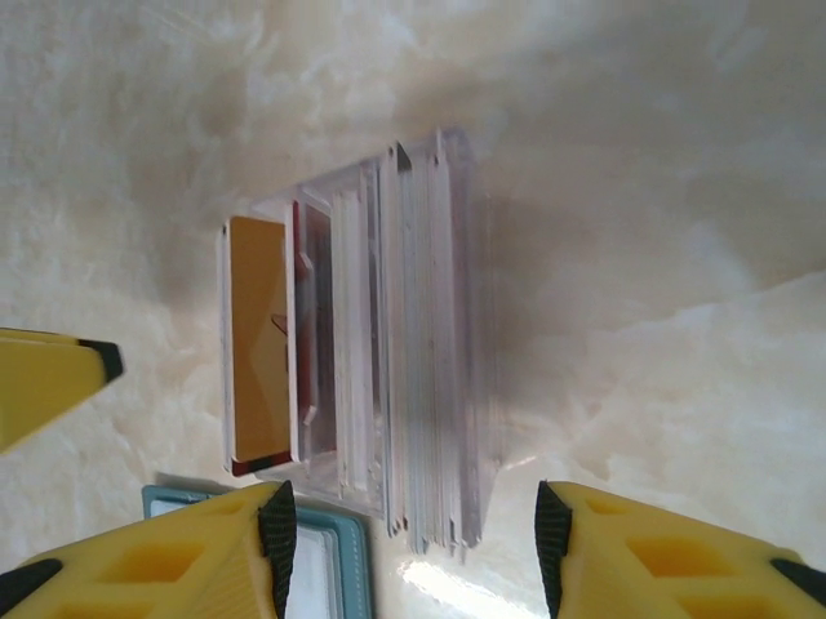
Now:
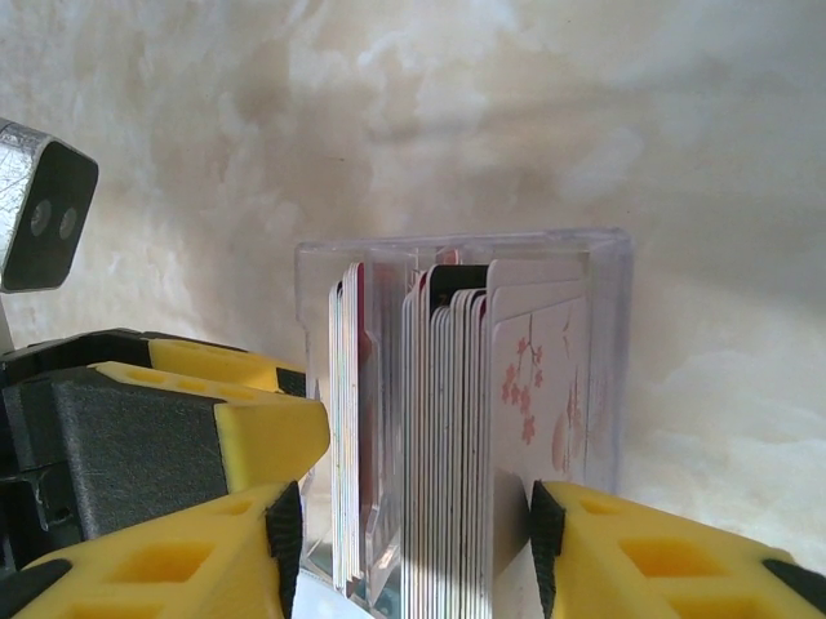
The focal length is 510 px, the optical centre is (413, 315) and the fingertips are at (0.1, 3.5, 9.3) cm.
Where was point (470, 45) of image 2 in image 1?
[383, 59]
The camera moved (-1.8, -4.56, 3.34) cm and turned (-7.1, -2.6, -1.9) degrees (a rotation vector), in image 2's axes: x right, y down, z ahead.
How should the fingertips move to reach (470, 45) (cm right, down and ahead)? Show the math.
Match in image 1: (383, 59)
Lens distortion: small
Corrected for the turn = (383, 59) rotated by (7.1, 2.6, 1.9) degrees = (415, -26)
Shift in y = -26 − 45 = -71 px
Pixels from centre = -26 − 315 = -341 px
Depth = (focal length × move down − pixels from centre × move ahead) / shift = (510 × (-4.56) − (-341) × 3.34) / (-71) = (-2325.6 − (-1138.94)) / (-71) = -1186.66 / (-71) = 16.7 cm
Right of the camera = (x − centre x) × depth / focal length = (470 − 413) × 16.7 / 510 = 1.9 cm
Down from the camera = (y − centre y) × depth / focal length = (45 − 315) × 16.7 / 510 = -8.8 cm
Offset = (right, down, depth) − fingertips = (1.9, -8.8, 16.7) − (0.1, 3.5, 9.3) = (1.8, -12.3, 7.4) cm
Is that point where the fingertips would close? no
